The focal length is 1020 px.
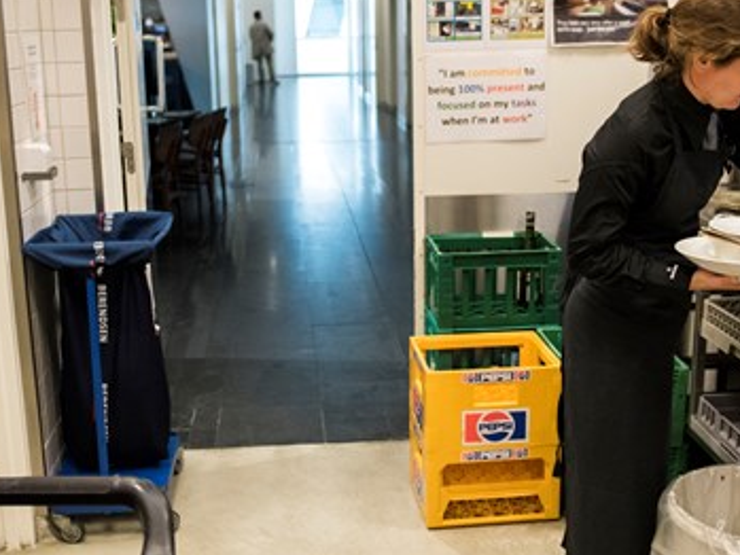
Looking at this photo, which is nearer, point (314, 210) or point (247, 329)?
point (247, 329)

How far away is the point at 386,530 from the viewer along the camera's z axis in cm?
326

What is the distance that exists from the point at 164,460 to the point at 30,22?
1457 millimetres

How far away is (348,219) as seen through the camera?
810cm

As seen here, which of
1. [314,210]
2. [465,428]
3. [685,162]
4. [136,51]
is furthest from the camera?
[314,210]

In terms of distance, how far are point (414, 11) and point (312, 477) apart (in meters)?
1.66

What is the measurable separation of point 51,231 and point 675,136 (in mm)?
2001

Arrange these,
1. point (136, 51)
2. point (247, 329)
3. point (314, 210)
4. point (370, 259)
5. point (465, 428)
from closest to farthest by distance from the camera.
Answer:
1. point (465, 428)
2. point (136, 51)
3. point (247, 329)
4. point (370, 259)
5. point (314, 210)

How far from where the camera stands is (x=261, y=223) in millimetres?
7965

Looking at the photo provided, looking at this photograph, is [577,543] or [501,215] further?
[501,215]

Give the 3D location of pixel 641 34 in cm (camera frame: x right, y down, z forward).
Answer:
(59, -53, 217)

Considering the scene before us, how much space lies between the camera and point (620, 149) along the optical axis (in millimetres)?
2066

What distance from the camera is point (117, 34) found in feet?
12.9

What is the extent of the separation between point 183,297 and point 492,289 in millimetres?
2758

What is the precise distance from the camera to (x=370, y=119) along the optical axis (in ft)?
51.5

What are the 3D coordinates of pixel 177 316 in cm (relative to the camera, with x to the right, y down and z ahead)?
(-103, 21, 554)

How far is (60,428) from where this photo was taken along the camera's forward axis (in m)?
3.47

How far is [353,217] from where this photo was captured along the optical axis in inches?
322

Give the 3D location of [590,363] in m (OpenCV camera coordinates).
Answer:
(0.51, 0.20, 2.32)

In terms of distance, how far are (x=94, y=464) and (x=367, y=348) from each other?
1.86 m

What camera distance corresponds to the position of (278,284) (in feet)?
20.1

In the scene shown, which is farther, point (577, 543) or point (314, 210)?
point (314, 210)

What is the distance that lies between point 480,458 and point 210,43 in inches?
380
